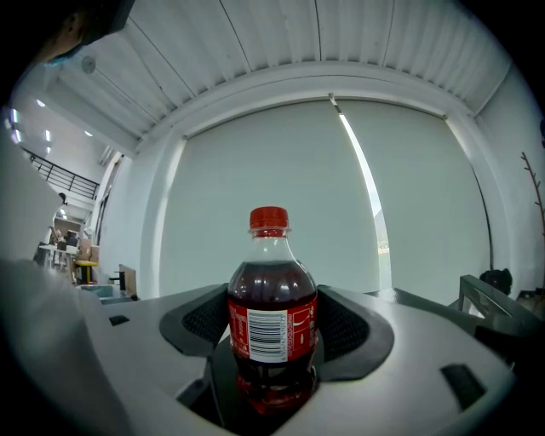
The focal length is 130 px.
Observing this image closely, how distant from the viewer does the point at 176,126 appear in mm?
1208

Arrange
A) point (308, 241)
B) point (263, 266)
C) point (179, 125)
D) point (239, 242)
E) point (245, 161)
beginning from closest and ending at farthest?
point (263, 266), point (308, 241), point (239, 242), point (245, 161), point (179, 125)

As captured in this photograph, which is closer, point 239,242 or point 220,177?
point 239,242

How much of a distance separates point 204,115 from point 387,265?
2.158 metres

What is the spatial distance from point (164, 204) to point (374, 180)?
1837 mm

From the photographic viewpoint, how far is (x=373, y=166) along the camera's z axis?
2.412ft

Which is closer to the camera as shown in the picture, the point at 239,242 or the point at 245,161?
the point at 239,242

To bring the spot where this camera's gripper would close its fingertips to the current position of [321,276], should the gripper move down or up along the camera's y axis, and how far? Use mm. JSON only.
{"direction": "down", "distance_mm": 273}

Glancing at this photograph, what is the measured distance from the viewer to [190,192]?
1.059 m

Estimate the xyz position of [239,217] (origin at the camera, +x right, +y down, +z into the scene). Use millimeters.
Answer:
(-221, -14, 870)

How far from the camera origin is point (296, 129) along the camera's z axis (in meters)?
0.950

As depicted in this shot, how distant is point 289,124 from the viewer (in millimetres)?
979

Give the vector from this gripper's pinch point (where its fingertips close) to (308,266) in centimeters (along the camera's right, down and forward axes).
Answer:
(22.0, 21.6, 60.0)

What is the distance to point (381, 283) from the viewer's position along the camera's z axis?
0.577 metres

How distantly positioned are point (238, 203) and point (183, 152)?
3.815 feet

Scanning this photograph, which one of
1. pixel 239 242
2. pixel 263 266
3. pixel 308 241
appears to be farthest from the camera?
pixel 239 242

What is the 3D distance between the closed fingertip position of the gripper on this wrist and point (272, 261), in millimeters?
35

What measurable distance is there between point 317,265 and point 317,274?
0.055m

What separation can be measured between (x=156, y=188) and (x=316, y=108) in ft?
5.752

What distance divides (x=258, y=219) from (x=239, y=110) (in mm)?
1605

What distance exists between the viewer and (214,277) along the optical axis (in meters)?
0.813

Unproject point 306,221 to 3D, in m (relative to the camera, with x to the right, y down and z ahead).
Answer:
(0.208, 0.013, 0.766)

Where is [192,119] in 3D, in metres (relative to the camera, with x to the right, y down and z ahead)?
(-0.954, -1.210, 1.178)

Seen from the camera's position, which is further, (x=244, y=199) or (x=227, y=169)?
(x=227, y=169)

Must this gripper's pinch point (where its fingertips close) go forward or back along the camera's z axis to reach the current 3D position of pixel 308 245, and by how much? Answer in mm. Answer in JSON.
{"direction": "forward", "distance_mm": 625}

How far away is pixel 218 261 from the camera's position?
32.80 inches

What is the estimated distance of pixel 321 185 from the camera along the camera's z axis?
2.607 feet
